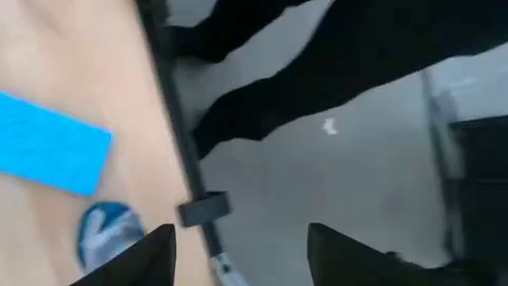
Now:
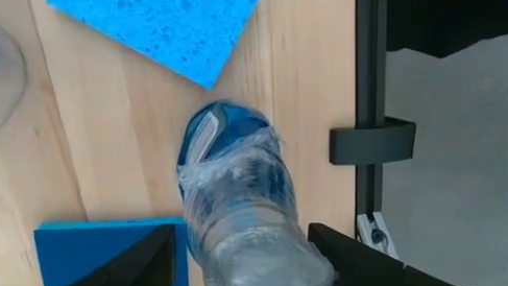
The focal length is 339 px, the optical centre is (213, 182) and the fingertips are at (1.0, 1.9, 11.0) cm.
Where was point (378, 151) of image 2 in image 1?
[209, 213]
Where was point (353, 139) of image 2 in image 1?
[193, 208]
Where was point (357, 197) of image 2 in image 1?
[207, 246]
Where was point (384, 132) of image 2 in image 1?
[208, 200]
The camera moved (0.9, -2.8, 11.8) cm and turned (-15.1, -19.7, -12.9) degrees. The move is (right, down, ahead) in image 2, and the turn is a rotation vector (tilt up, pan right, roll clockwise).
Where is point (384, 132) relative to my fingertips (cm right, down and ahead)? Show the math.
Match in image 1: (208, 200)
Lens distortion: small
Corrected for the turn = (208, 200) rotated by (15.1, 19.7, 12.9) degrees = (336, 120)
Disparity in x = 336 − 384 = -48 px
Pixels from centre = 336 − 213 = 123 px
Depth = (focal length × move right − pixels from centre × move ahead) ÷ disparity = (339 × 0.9 − 123 × 11.8) ÷ (-48) = (305.1 − 1451.4) ÷ (-48) = -1146.3 ÷ (-48) = 23.9 cm
Right of the camera = (x − centre x) × depth ÷ focal length = (384 − 213) × 23.9 ÷ 339 = 12.1 cm
Down from the camera = (y − centre y) × depth ÷ focal length = (132 − 182) × 23.9 ÷ 339 = -3.5 cm
Offset = (right, down, depth) − fingertips = (12.1, -3.5, 23.9) − (1.0, 1.9, 11.0) = (11.1, -5.4, 12.9) cm
Between the fingers? no
